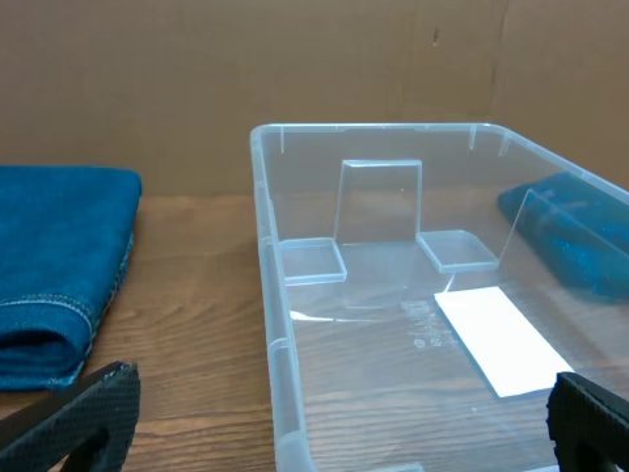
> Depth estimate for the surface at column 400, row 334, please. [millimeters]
Approx. 358 mm.
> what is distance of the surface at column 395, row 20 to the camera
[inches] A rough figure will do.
Approx. 21 in.
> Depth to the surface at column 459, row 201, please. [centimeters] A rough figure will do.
Approx. 49 cm.
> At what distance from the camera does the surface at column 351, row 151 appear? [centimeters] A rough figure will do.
Approx. 44 cm.
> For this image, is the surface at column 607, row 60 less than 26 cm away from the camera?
No.
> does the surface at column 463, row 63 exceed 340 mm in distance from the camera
Yes.
